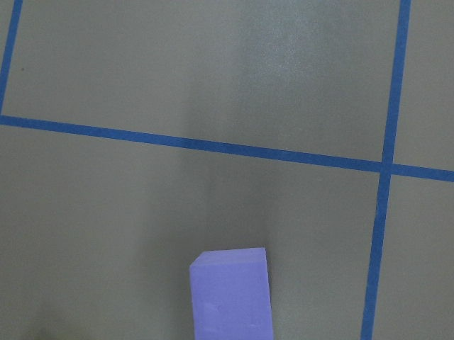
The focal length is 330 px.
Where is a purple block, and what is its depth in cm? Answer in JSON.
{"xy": [233, 292], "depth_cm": 25.2}
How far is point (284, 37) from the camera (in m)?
0.32
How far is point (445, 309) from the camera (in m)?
0.29
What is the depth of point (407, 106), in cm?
30.6
